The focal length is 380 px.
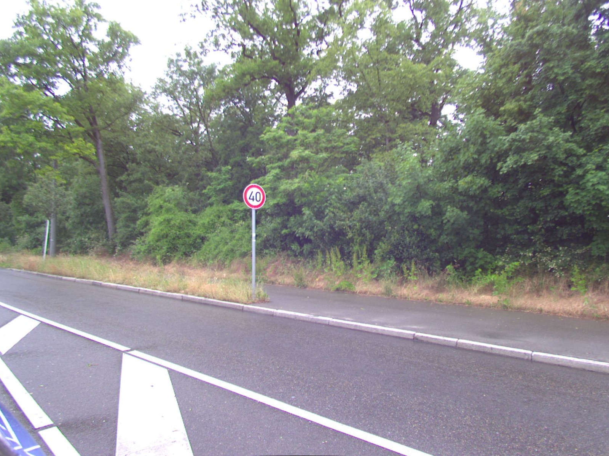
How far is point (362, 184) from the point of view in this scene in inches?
550

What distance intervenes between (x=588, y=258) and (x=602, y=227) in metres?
0.90

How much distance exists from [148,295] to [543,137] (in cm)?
1132

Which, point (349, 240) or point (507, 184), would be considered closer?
point (507, 184)

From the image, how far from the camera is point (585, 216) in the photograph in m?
9.81

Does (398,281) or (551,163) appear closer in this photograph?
(551,163)

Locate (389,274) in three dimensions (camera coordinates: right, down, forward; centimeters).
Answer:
(278, 149, 1239)

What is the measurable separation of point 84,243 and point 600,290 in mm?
31460

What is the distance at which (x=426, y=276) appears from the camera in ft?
38.2

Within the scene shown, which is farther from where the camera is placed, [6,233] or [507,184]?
[6,233]

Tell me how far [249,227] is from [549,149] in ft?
42.8

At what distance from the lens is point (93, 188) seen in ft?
106

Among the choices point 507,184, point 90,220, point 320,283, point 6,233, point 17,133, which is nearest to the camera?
point 507,184

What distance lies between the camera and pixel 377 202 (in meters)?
13.8

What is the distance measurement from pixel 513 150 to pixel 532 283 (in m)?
3.65

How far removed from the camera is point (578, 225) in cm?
985

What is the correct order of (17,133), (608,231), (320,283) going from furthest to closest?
(17,133)
(320,283)
(608,231)

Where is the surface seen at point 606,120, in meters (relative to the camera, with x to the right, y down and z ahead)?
(7.24, -2.51, 9.15)

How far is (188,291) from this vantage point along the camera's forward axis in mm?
10240

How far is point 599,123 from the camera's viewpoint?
9411mm

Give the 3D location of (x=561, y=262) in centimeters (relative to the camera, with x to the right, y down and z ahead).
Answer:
(672, 87, 999)

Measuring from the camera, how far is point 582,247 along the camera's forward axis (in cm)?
1002

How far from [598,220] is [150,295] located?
38.4 ft
